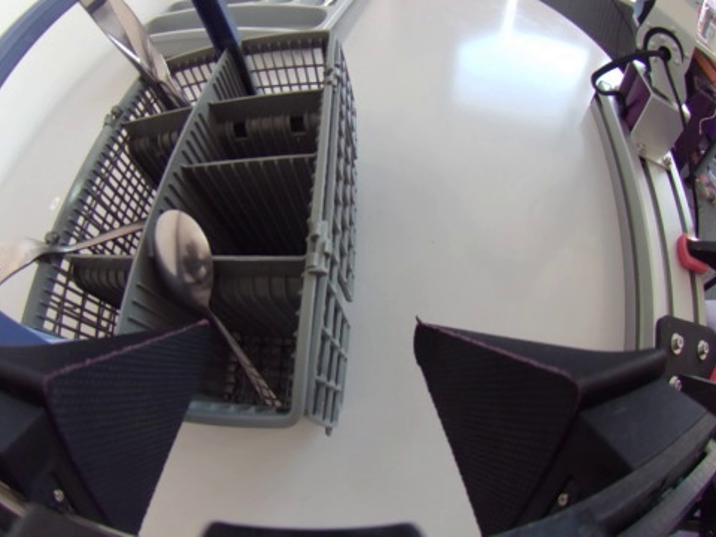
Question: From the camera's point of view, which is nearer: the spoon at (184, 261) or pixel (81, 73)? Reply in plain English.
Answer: Of the spoon at (184, 261) and pixel (81, 73), the shallower in depth is the spoon at (184, 261).

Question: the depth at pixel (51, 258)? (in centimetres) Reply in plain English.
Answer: Pixel (51, 258) is at a depth of 12.4 centimetres.

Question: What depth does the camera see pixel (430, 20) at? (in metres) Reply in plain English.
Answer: Seen from the camera, pixel (430, 20) lies at a depth of 0.390 metres.

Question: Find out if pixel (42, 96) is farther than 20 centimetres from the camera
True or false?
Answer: true

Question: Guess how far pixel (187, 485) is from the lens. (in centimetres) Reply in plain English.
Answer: From the lens, pixel (187, 485) is about 17.7 centimetres away.

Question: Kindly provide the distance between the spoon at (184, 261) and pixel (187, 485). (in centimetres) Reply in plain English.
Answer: Taking depth into account, the spoon at (184, 261) and pixel (187, 485) are 17.2 centimetres apart.

